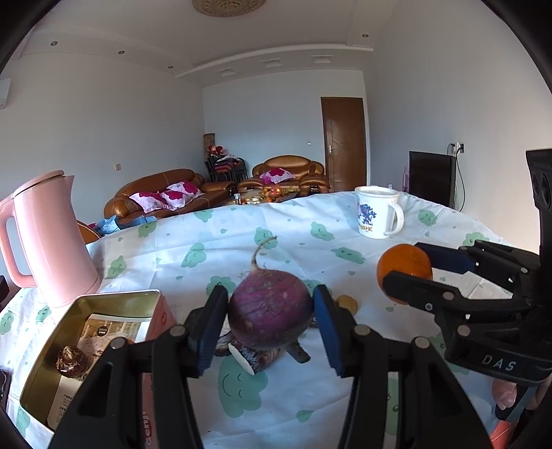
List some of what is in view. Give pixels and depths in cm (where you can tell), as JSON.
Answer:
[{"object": "white mug", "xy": [377, 212], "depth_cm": 37.8}, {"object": "brown bulb", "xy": [71, 361]}, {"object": "round table", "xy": [276, 225], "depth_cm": 45.2}, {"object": "pink kettle", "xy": [51, 238]}, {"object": "open gold tin box", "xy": [51, 345]}, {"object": "round purple radish", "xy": [271, 309], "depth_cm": 10.1}]

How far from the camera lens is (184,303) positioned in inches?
10.30

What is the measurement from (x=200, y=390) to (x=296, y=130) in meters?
4.468

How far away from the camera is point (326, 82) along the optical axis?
3.409 meters

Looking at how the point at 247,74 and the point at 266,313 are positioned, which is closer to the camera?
the point at 266,313

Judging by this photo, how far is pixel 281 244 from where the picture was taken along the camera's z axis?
1.365 ft

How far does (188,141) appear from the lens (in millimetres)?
3748

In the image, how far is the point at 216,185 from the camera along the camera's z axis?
348.0 centimetres

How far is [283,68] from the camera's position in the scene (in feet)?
10.880

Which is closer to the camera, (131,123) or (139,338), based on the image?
(139,338)

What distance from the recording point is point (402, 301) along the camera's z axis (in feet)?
0.372

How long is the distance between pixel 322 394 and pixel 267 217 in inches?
14.47

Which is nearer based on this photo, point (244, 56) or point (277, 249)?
point (277, 249)

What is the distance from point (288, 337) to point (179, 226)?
381 millimetres

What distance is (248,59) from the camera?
2834mm

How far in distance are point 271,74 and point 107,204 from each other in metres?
3.981

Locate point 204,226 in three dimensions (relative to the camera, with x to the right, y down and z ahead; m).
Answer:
(-0.137, -0.021, 0.428)

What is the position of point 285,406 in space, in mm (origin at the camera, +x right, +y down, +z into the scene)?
(12, 136, 128)
